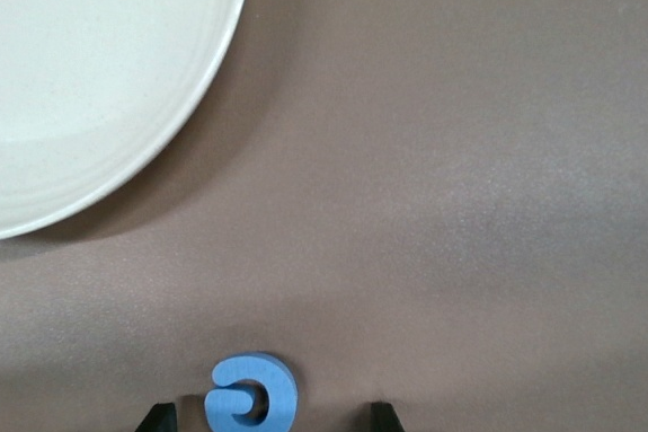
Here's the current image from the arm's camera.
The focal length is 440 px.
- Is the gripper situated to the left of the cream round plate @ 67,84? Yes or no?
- no
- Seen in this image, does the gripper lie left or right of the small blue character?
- right
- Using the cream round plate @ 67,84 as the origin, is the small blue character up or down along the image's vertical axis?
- down
